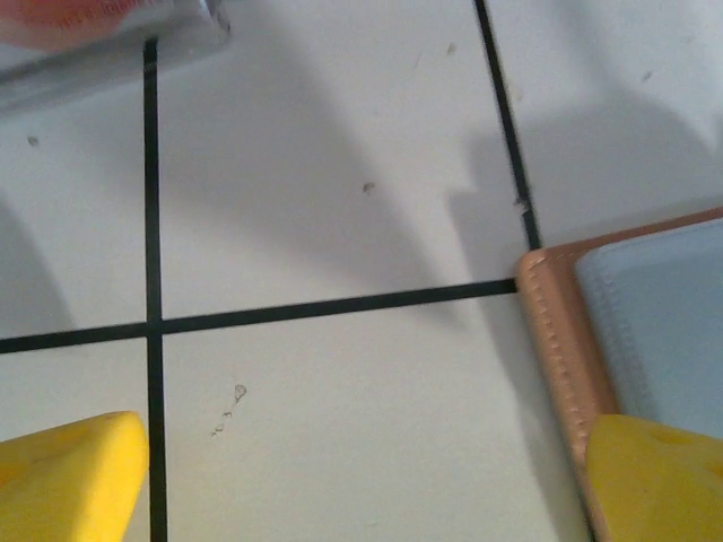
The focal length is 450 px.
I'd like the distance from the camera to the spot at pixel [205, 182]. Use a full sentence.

Relative to the camera, the spot at pixel [205, 182] sits at a depth of 120 millimetres.

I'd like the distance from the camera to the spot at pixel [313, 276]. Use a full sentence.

Relative to the camera, the spot at pixel [313, 276] sits at a depth of 115 millimetres.

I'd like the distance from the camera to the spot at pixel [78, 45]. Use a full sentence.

Relative to the camera, the spot at pixel [78, 45] sits at a depth of 118 millimetres.

